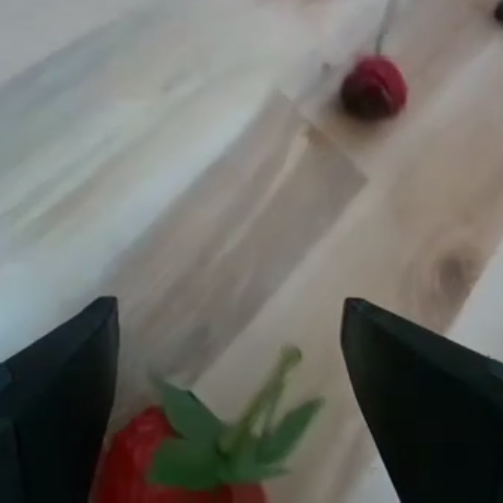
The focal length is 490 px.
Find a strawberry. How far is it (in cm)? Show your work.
Position in the image: (180, 455)
Endpoints: (126, 425), (308, 425)
Apparent size = 308 − 126 = 182 px
Actual size ≈ 3.9 cm
Depth = focal length × actual size / apparent size = 490 × 3.9 / 182 = 10.5 cm
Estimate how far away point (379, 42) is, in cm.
15.2
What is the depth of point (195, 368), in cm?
10.5
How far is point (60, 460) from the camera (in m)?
0.072
